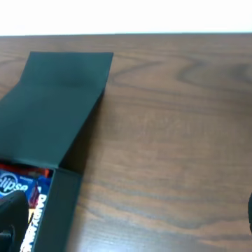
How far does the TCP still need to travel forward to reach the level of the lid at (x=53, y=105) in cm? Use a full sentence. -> Counting only the direction the gripper points, the lid at (x=53, y=105) is ahead of the jaw tips by 31.3 cm.
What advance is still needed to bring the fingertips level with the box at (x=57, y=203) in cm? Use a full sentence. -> The fingertips would draw even with the box at (x=57, y=203) after a forward move of 17.4 cm.
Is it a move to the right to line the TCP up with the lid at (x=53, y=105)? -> no
